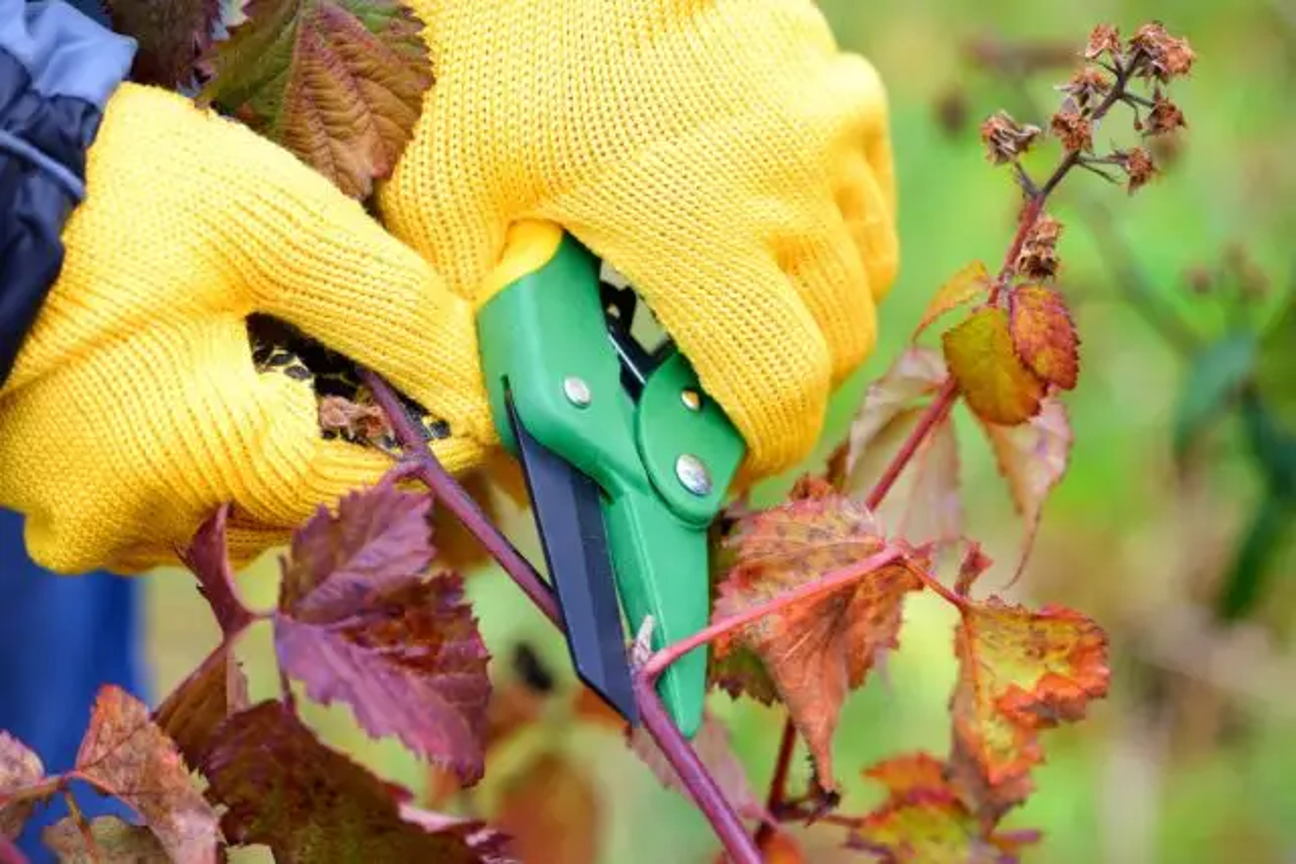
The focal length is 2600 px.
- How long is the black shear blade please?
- 7.3 cm.
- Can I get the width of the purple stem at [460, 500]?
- 0.5 cm.
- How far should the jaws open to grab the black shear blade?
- 1.4 cm.
